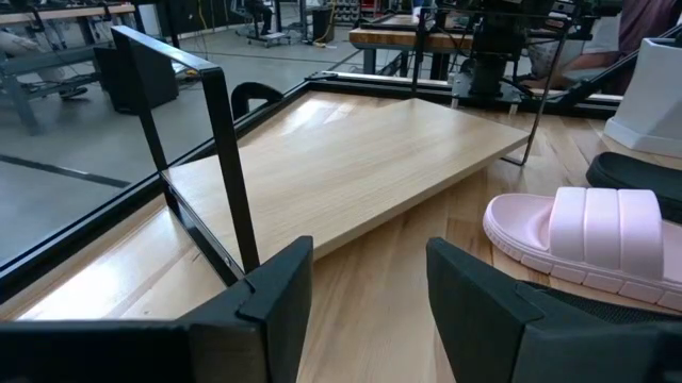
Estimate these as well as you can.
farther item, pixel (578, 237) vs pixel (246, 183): pixel (246, 183)
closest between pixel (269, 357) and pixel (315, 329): pixel (269, 357)
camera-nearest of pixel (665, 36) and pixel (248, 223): pixel (248, 223)
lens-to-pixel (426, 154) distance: 39.8 cm
